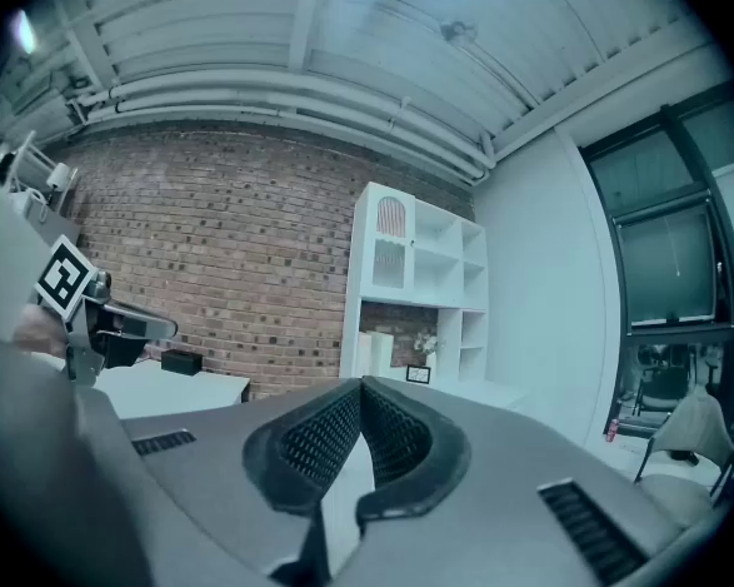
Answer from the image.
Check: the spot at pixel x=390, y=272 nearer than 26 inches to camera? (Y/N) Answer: N
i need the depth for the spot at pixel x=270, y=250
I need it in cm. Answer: ~104.8 centimetres
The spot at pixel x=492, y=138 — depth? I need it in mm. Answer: ~1349 millimetres
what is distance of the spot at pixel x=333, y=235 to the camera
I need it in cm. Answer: ~119.8 centimetres
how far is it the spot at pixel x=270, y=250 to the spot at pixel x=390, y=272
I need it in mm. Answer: ~723 millimetres
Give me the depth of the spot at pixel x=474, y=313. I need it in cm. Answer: ~131.0 centimetres
